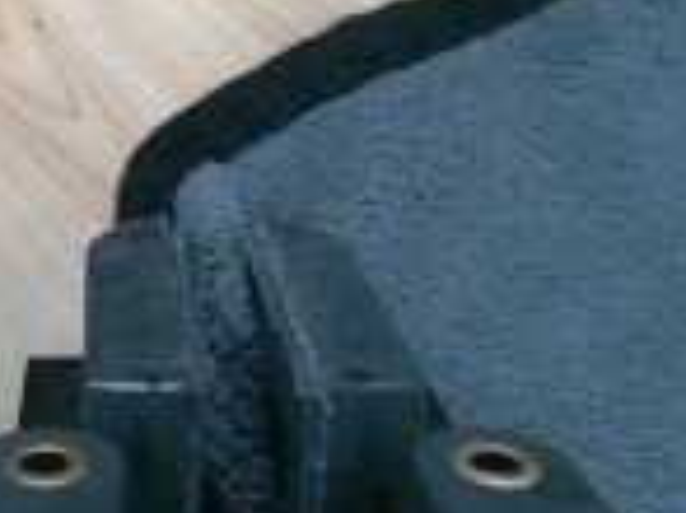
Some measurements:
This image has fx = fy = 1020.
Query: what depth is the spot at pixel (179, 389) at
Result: 7.7 cm
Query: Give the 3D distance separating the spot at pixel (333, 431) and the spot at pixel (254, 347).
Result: 2.2 cm
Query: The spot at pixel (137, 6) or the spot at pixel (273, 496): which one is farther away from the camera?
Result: The spot at pixel (137, 6)
